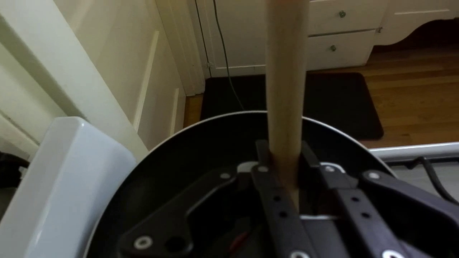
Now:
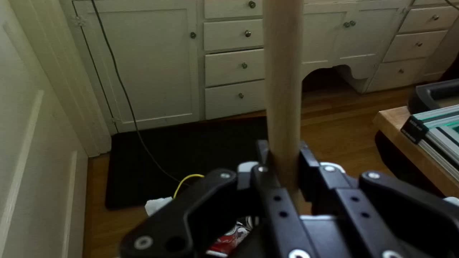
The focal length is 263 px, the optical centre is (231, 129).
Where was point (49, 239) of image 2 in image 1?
hidden
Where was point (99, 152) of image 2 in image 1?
[195, 92]
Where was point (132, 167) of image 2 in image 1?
[221, 109]
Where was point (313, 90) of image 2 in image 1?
[425, 47]
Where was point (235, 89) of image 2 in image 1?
[328, 40]
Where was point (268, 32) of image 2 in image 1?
moved
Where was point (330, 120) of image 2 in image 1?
[437, 83]
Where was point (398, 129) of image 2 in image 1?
out of view
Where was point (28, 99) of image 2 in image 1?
[149, 37]
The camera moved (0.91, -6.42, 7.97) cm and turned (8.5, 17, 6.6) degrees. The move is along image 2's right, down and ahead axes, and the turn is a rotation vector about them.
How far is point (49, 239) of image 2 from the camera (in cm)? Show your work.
Match in image 1: hidden, so can't triangulate
Depth by eye ≈ 87.1 cm
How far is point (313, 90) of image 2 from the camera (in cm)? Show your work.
Match in image 1: (425, 47)
Lens distortion: small
Without the rotation = (425, 47) rotated by (-8.5, -17, -6.6) degrees = (313, 83)
Shift in y = 83 − 90 = -7 px, too small to triangulate
Depth by eye ≈ 202.8 cm
